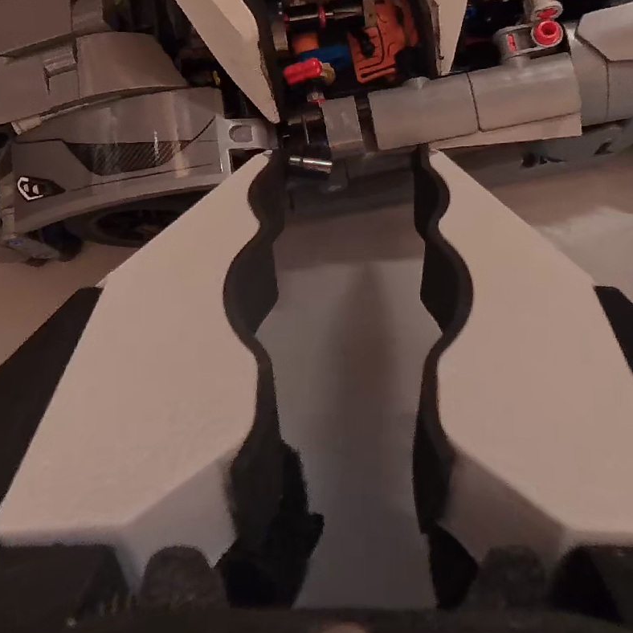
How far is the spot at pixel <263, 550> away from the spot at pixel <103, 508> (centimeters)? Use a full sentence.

From the spot at pixel <263, 550> to the spot at pixel <103, 508> it is 12.0 centimeters.

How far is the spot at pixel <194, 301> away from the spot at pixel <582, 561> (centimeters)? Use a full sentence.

From the spot at pixel <194, 301> to the spot at pixel <582, 561> it is 5.6 centimeters.

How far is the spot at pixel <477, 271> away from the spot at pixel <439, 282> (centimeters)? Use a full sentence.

From the spot at pixel <477, 271> to the spot at pixel <439, 282> it is 1.0 centimeters.

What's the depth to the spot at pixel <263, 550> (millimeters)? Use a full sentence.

The spot at pixel <263, 550> is at a depth of 182 millimeters.

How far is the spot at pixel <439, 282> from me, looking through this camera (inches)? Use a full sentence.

The distance from the camera to the spot at pixel <439, 282> is 4.1 inches.

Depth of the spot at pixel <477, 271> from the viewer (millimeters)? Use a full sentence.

In camera coordinates, the spot at pixel <477, 271> has a depth of 96 millimeters.

